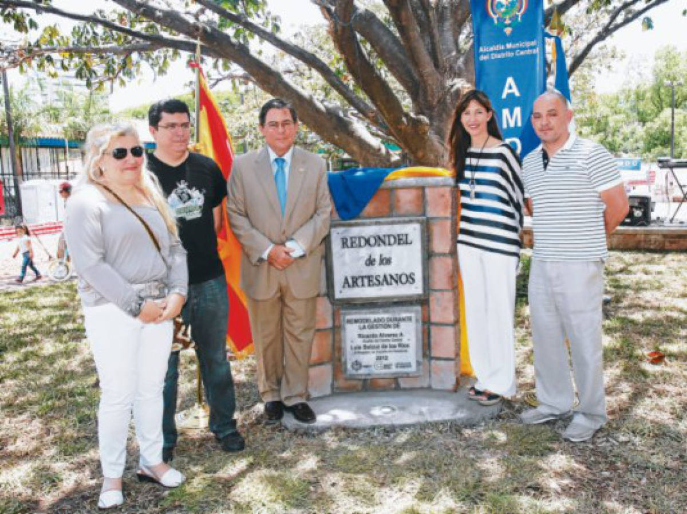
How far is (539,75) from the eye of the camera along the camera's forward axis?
17.0ft

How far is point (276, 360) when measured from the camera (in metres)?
4.02

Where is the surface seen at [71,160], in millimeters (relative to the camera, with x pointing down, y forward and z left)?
(-6272, 38031, 17611)

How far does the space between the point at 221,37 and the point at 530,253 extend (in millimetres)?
7918

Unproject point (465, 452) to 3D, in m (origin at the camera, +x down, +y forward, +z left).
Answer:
(1.16, 3.48, -0.73)

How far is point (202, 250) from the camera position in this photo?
135 inches

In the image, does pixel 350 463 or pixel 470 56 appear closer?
pixel 350 463

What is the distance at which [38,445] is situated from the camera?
153 inches

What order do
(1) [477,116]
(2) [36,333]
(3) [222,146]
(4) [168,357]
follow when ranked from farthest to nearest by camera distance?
(2) [36,333]
(3) [222,146]
(1) [477,116]
(4) [168,357]

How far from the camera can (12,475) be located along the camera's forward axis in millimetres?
3430

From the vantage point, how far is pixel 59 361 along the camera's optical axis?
5750 millimetres

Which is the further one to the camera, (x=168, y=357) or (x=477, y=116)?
(x=477, y=116)

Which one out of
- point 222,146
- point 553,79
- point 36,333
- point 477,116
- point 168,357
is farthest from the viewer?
point 36,333

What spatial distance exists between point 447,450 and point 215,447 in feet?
4.74

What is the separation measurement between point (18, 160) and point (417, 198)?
105 ft

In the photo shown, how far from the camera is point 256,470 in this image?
3375 millimetres

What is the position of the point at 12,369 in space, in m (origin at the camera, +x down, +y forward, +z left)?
(1.06, 5.50, 3.10)

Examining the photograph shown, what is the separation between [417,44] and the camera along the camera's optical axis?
7031 millimetres

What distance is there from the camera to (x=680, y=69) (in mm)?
45688

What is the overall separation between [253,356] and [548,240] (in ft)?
10.8

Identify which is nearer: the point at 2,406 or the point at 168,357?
the point at 168,357

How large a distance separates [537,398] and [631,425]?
587 millimetres

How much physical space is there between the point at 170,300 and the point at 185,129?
39.9 inches
